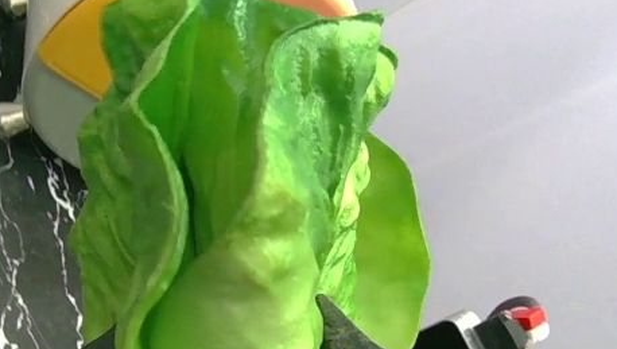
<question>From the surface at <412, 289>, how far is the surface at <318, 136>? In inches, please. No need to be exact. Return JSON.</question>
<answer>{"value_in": 3}</answer>
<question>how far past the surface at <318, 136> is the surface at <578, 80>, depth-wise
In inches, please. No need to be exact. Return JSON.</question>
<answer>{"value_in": 26}</answer>
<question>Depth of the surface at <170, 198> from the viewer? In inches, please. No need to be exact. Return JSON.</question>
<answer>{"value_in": 3}</answer>
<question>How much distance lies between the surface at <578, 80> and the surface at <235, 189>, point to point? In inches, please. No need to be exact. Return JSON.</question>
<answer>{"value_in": 30}</answer>
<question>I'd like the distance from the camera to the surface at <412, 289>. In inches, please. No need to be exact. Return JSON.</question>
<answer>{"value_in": 6}</answer>
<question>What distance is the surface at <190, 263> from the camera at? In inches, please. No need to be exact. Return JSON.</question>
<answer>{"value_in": 3}</answer>
